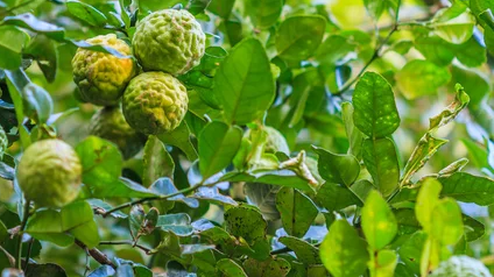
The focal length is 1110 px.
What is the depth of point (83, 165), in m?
0.716
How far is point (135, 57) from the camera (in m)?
0.855
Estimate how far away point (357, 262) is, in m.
0.713
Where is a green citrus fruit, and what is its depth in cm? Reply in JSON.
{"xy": [169, 42], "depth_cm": 81.8}
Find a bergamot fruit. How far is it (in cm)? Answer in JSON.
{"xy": [103, 70], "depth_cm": 84.0}
